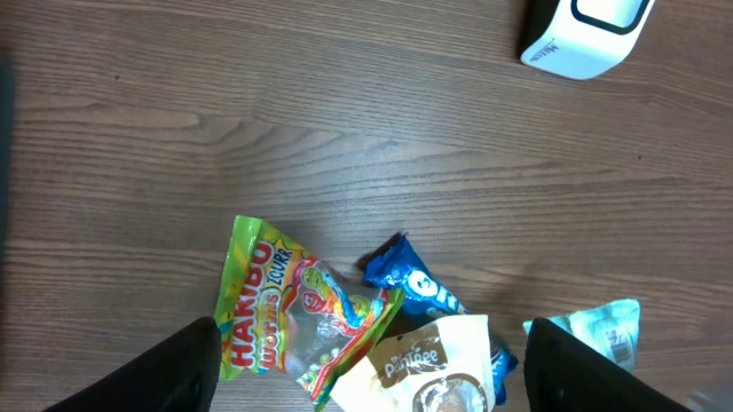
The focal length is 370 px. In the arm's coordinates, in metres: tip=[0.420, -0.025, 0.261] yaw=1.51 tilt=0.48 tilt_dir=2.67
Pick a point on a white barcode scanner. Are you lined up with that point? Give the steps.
White barcode scanner: pixel (584, 32)
Going straight down, the gripper lands at: (309, 236)
Gap right in the picture ≈ 0.242 m
Gap up in the picture ≈ 0.191 m
Picture right, in the arm's axes = (cos(yaw), sin(yaw)) = (cos(1.51), sin(1.51)) = (0.061, 0.998)
Picture up, in the arm's axes = (-sin(yaw), cos(yaw)) = (-0.998, 0.061)
Move = gap right × picture right + gap up × picture up = 0.242 × (0.061, 0.998) + 0.191 × (-0.998, 0.061) = (-0.176, 0.253) m
New position = tip + move = (0.420, -0.025) + (-0.176, 0.253) = (0.244, 0.228) m
Distance to move = √((-0.176)² + 0.253²) = 0.308 m
Lined up (within 0.02 m)? 0.308 ≥ 0.02, so no
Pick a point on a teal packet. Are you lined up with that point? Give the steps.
Teal packet: pixel (604, 326)
Going straight down, the gripper lands at: (309, 236)
Gap right in the picture ≈ 0.219 m
Gap up in the picture ≈ -0.060 m
Picture right, in the arm's axes = (cos(yaw), sin(yaw)) = (cos(1.51), sin(1.51)) = (0.061, 0.998)
Picture up, in the arm's axes = (-sin(yaw), cos(yaw)) = (-0.998, 0.061)
Move = gap right × picture right + gap up × picture up = 0.219 × (0.061, 0.998) + (-0.060) × (-0.998, 0.061) = (0.073, 0.215) m
New position = tip + move = (0.420, -0.025) + (0.073, 0.215) = (0.493, 0.190) m
Distance to move = √(0.073² + 0.215²) = 0.227 m
Lined up (within 0.02 m)? 0.227 ≥ 0.02, so no
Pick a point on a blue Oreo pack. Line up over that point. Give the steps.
Blue Oreo pack: pixel (395, 269)
Going straight down, the gripper lands at: (309, 236)
Gap right in the picture ≈ 0.078 m
Gap up in the picture ≈ -0.028 m
Picture right, in the arm's axes = (cos(yaw), sin(yaw)) = (cos(1.51), sin(1.51)) = (0.061, 0.998)
Picture up, in the arm's axes = (-sin(yaw), cos(yaw)) = (-0.998, 0.061)
Move = gap right × picture right + gap up × picture up = 0.078 × (0.061, 0.998) + (-0.028) × (-0.998, 0.061) = (0.033, 0.076) m
New position = tip + move = (0.420, -0.025) + (0.033, 0.076) = (0.453, 0.051) m
Distance to move = √(0.033² + 0.076²) = 0.083 m
Lined up before moving (within 0.02 m)? 0.083 ≥ 0.02, so no
